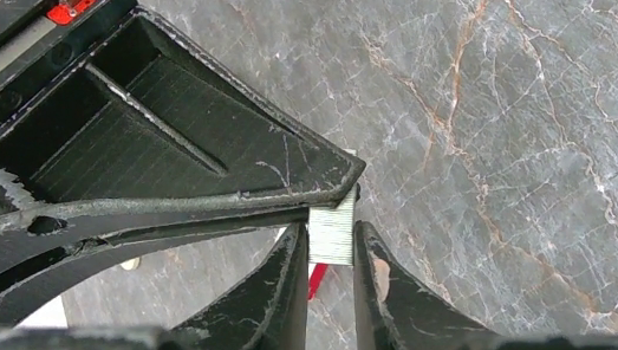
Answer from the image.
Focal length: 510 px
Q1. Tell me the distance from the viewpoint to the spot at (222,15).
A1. 0.383 m or so.

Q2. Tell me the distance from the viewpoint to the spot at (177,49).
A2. 0.150 m or so.

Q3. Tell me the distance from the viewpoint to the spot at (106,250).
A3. 0.150 m or so.

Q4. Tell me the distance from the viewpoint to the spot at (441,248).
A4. 0.271 m or so.

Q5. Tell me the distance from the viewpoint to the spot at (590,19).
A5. 0.207 m or so.

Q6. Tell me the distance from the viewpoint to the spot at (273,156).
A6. 0.142 m or so.

